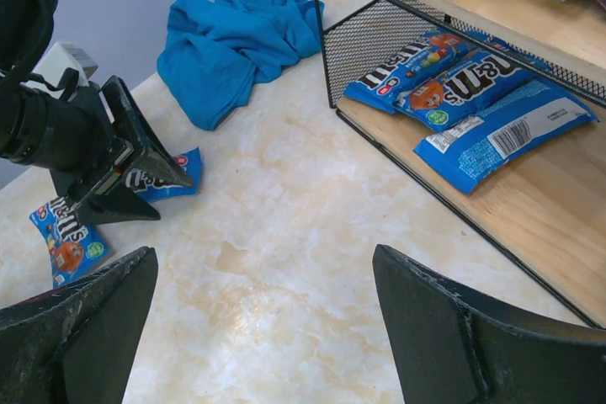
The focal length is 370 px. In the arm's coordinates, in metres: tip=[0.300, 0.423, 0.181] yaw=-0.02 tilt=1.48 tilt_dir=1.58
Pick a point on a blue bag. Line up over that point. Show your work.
Blue bag: at (540, 111)
Going straight down, the gripper lands at: (321, 349)
Offset right in the image: about 0.196 m
Offset up in the image: about 0.158 m
Image right, in the arm's axes = (cos(yaw), sin(yaw)) = (cos(-0.02), sin(-0.02)) = (1.000, -0.020)
Image up, in the arm's axes = (-sin(yaw), cos(yaw)) = (0.020, 1.000)
Move = offset right * image right + offset up * image up = 0.196 * (1.000, -0.020) + 0.158 * (0.020, 1.000) = (0.199, 0.154) m
New position = tip + move = (0.300, 0.423) + (0.199, 0.154) = (0.499, 0.577) m
Length of the move = sqrt(0.199^2 + 0.154^2) = 0.252 m
Lined up before the move (within 0.02 m)? 0.252 >= 0.02, so no
